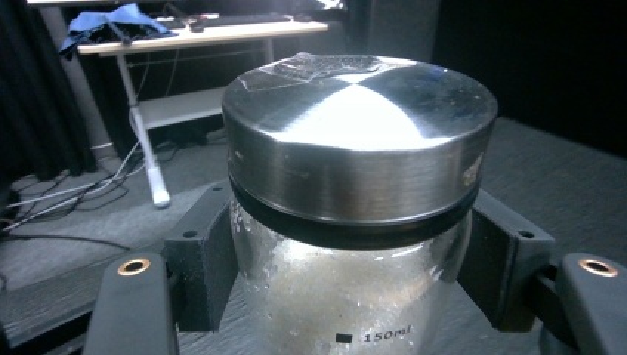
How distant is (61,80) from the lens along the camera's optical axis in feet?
5.139

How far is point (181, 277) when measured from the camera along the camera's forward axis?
0.240 ft

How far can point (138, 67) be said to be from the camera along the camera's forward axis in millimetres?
1650

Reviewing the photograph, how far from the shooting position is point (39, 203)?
1536 mm

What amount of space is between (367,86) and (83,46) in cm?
152.3

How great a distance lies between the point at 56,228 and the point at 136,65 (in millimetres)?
863

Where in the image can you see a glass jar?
(348,295)

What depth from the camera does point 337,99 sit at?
2.59 inches

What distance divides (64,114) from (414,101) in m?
2.086

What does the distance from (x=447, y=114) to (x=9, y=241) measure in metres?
1.820

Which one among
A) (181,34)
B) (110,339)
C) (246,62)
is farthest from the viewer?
(246,62)

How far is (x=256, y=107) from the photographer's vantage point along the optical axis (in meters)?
0.064

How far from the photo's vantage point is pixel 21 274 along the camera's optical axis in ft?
3.872

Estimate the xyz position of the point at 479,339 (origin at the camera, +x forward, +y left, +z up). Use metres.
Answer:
(0.331, -0.172, -0.168)

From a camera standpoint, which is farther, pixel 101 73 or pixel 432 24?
pixel 101 73

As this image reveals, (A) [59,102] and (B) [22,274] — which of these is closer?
(B) [22,274]

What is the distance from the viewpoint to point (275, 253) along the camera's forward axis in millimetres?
68

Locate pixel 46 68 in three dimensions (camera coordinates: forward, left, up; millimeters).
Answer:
(1527, 1281, 523)
